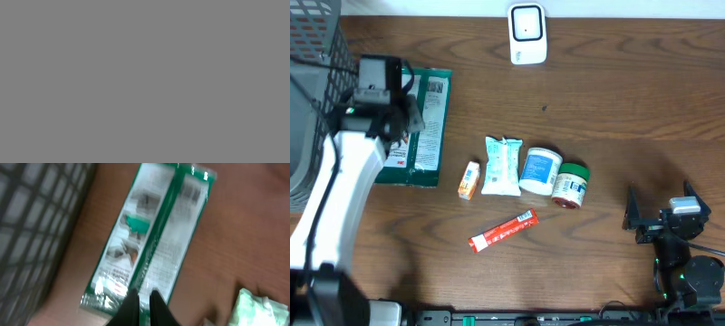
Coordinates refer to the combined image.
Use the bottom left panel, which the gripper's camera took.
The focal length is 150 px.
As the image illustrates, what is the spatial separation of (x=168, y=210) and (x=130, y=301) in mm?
207

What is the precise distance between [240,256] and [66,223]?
0.991 feet

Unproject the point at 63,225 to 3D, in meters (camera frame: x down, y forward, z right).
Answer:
(-0.028, 0.213, -0.120)

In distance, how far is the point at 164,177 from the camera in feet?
0.868

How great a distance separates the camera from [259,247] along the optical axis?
0.883ft

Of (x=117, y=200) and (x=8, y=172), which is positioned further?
(x=117, y=200)

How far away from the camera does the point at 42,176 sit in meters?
0.140

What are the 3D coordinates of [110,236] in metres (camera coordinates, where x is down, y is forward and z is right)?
(-0.013, 0.256, -0.062)

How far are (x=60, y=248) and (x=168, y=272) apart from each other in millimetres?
179

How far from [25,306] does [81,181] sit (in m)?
0.190

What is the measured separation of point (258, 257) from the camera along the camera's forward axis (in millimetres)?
267

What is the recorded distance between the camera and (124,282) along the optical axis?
24.5cm

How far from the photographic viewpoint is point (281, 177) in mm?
282

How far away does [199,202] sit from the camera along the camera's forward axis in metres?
0.260

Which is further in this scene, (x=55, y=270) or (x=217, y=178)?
(x=217, y=178)

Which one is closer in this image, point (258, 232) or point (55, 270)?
point (55, 270)

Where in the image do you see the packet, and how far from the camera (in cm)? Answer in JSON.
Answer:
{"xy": [154, 240], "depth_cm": 25.0}

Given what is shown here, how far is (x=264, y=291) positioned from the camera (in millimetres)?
262
